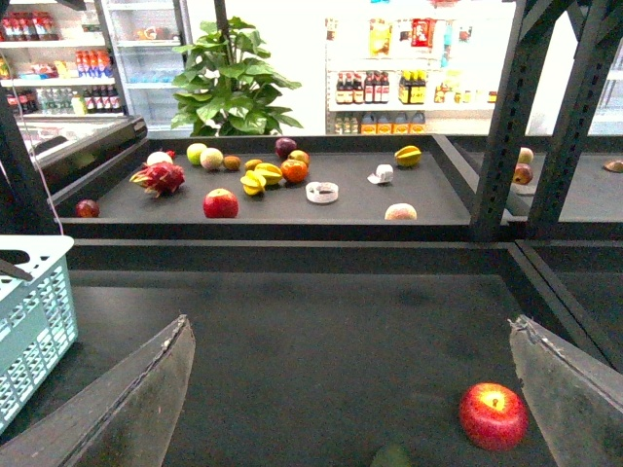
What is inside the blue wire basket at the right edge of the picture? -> There's no such basket; the pale perforated one is at the left edge.
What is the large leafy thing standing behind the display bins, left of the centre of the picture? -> A green plant
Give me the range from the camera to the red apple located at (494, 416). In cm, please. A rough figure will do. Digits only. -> 47
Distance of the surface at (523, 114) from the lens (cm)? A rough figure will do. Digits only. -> 69
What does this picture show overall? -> It shows a store-like scene with dark display bins holding scattered fruit, a leafy plant and shelves of bottles behind them, and two gripper fingers in the foreground.
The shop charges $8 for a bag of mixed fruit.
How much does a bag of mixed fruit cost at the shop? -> A bag of mixed fruit costs $8.
